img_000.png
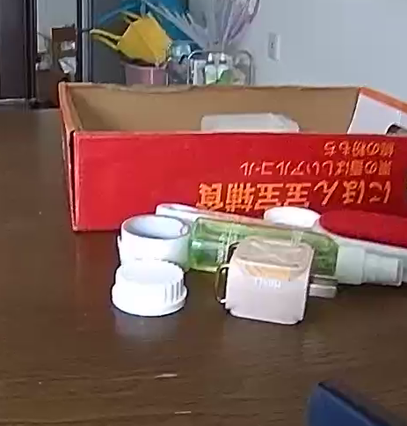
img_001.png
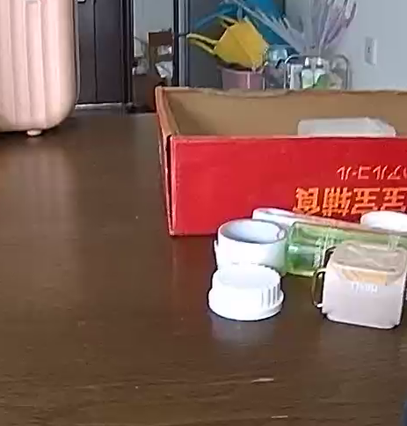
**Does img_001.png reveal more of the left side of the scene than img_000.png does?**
yes

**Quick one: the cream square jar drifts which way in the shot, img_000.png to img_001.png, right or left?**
right

